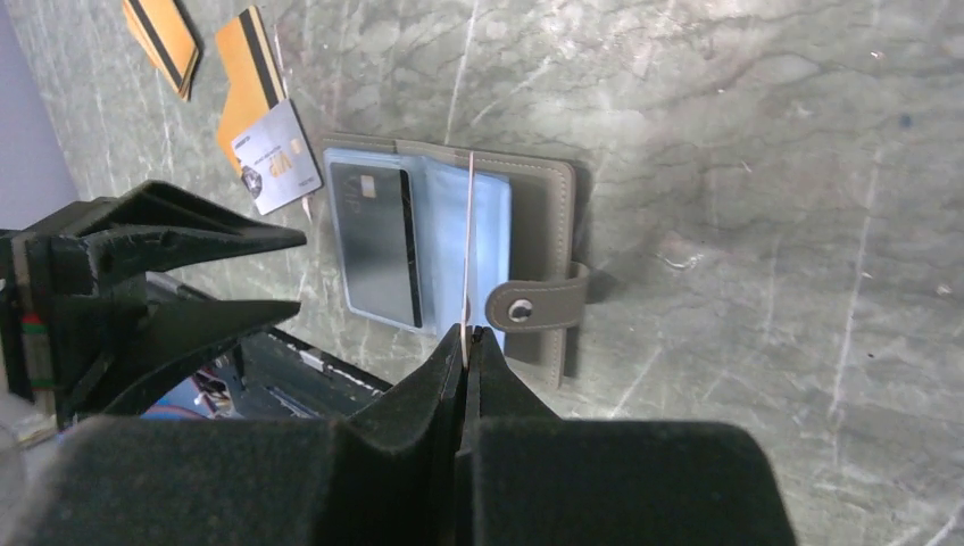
Along the approach axis only, how far from the fingertips to the silver-grey credit card at pixel (370, 188)? Report lengths in centimeters. Just the number.
11.0
Gripper tips nearest to the card holder at pixel (537, 302) or the gold credit card at pixel (256, 93)?
card holder
how far sideways is the silver VIP card at pixel (279, 171) from the tool tip
Report lengths in centimeters. Just the number. Count right as positive.
-13.2
How far is the silver VIP card at pixel (279, 171) in front of your fingers, counting only the direction they point? Report lengths in centimeters. Just the number.
17.1
left/right distance from the fingertips to the silver-grey credit card at pixel (370, 188)
Report lengths in centimeters. Just the number. Use signs: + is right.
-5.6
